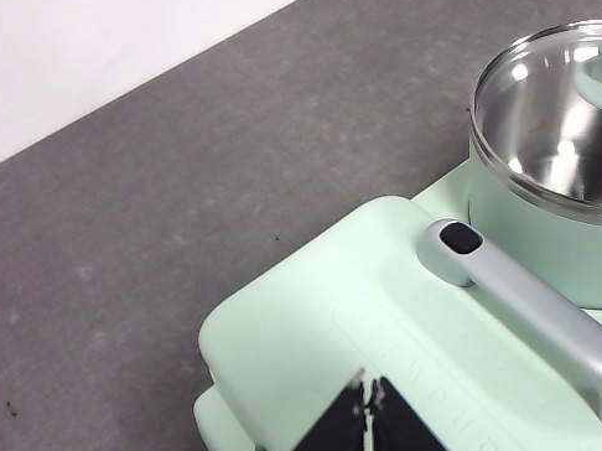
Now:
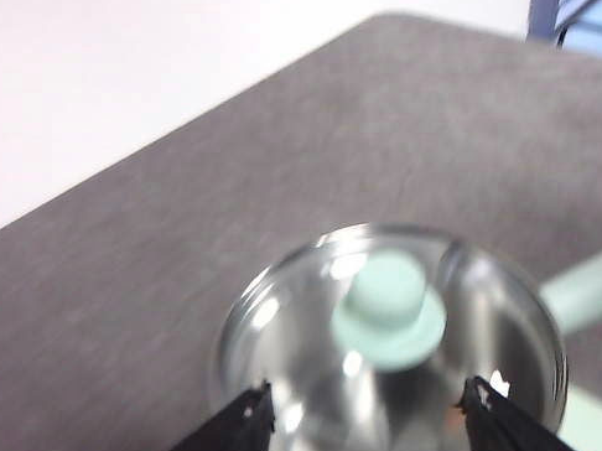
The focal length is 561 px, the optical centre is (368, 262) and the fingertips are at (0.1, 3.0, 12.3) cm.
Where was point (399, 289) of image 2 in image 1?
out of view
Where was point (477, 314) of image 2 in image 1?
out of view
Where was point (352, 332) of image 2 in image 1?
[589, 87]
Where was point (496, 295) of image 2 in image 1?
out of view
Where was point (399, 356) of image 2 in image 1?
out of view
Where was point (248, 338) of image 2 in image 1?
[491, 97]
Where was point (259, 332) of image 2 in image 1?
[500, 95]
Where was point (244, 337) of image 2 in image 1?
[491, 93]
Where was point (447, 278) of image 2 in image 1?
out of view
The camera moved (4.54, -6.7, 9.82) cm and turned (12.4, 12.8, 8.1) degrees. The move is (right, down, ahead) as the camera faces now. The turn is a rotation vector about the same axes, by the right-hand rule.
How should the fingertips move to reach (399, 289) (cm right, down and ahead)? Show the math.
Same point in image 1: out of view, so can't triangulate
Depth by eye ≈ 23.3 cm
Right of the camera = (x - centre x) * depth / focal length = (399 - 368) * 23.3 / 561 = 1.3 cm
Down from the camera = (y - centre y) * depth / focal length = (289 - 262) * 23.3 / 561 = 1.1 cm
Offset = (right, down, depth) - fingertips = (1.3, 1.1, 23.3) - (0.1, 3.0, 12.3) = (1.2, -1.9, 11.0) cm
Would closing now pinch that exact spot? no
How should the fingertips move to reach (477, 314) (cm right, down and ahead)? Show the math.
Same point in image 1: out of view, so can't triangulate
Depth by eye ≈ 29.1 cm
Right of the camera = (x - centre x) * depth / focal length = (477 - 368) * 29.1 / 561 = 5.7 cm
Down from the camera = (y - centre y) * depth / focal length = (314 - 262) * 29.1 / 561 = 2.7 cm
Offset = (right, down, depth) - fingertips = (5.7, 2.7, 29.1) - (0.1, 3.0, 12.3) = (5.6, -0.3, 16.8) cm
Would closing now pinch that exact spot? no
